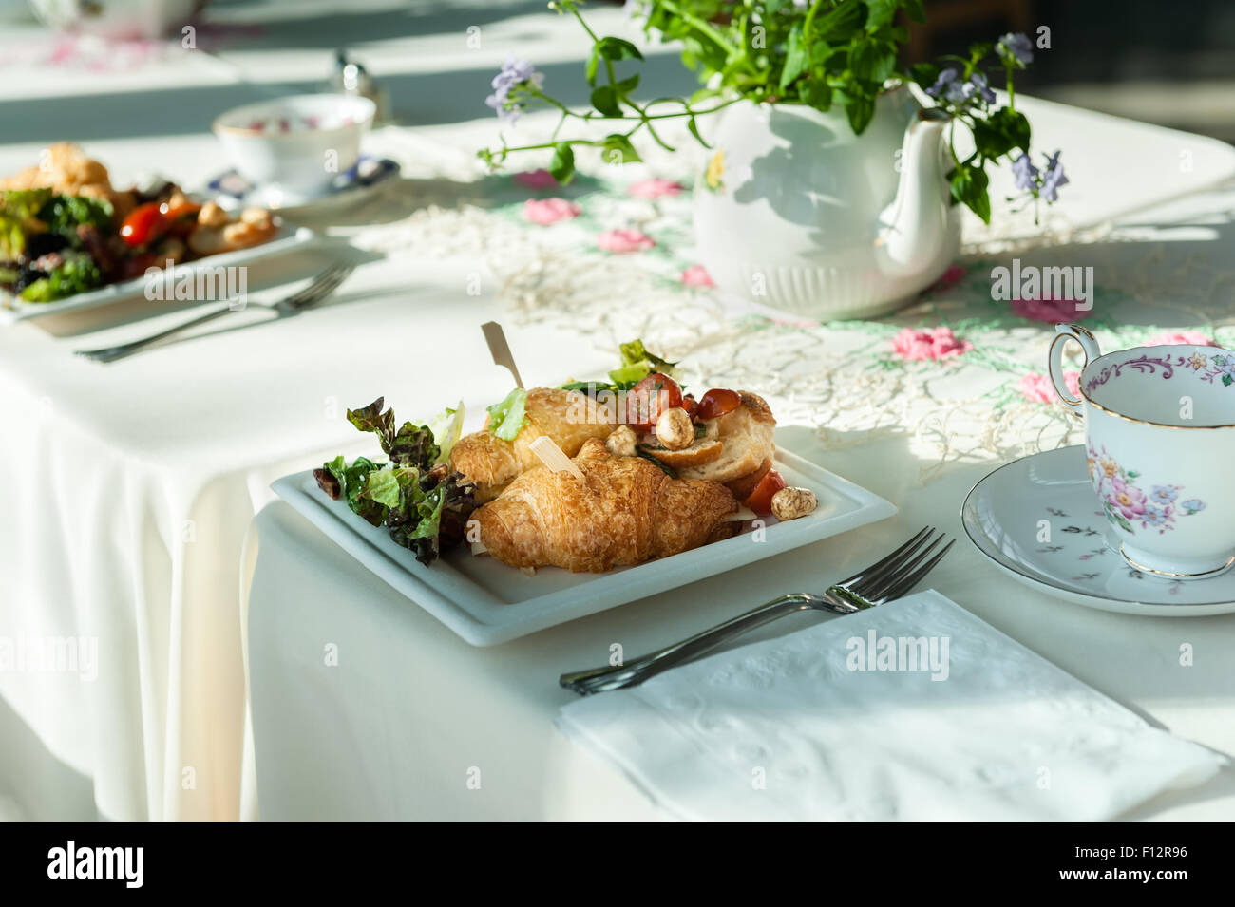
Work out how far the silver fork located at (832, 600) is from the camera's viewpoint.
around 78.7cm

Is the distance from the camera to the white rectangular plate located at (562, 592) smaller than the distance from the camera to the spot at (914, 232)?
yep

Can you tell how far the floral patterned saucer located at (333, 198) is from the camera?
around 134.7cm

Tell me if the white folded napkin is beyond 130cm from the camera.
nope

